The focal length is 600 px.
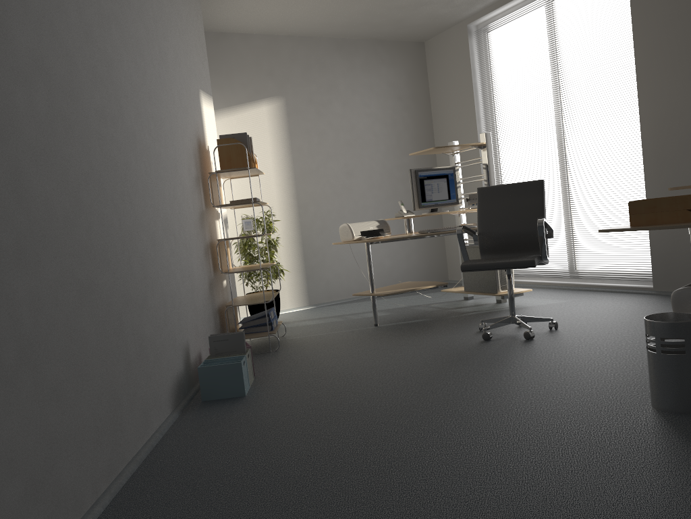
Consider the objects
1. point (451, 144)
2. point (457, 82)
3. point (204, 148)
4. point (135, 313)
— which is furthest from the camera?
point (457, 82)

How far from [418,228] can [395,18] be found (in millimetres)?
2419

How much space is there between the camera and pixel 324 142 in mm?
6743

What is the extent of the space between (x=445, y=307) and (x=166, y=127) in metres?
3.13

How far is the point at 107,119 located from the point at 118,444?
1.38 metres

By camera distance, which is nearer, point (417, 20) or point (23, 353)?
point (23, 353)

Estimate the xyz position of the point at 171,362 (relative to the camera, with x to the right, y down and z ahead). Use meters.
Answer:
(-0.93, 0.55, 3.19)

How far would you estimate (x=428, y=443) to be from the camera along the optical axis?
236 cm

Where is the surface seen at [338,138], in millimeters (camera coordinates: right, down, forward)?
(-81, -1373, 6820)

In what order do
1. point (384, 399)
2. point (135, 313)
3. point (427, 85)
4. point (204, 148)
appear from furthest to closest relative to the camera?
point (427, 85) > point (204, 148) > point (384, 399) > point (135, 313)

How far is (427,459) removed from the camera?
7.23 feet

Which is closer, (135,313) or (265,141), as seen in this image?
(135,313)

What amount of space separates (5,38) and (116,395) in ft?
4.42

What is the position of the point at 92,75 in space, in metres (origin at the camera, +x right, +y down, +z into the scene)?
(-1.07, -0.78, 2.53)

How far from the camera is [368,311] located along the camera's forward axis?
19.5ft

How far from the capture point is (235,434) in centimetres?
272

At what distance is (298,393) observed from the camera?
10.7 ft

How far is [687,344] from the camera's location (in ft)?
7.68

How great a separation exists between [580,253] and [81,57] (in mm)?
4797

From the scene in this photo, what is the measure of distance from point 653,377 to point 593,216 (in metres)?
3.60

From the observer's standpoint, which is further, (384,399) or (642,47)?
(642,47)

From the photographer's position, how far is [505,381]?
10.1 feet

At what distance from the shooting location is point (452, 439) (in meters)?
2.37
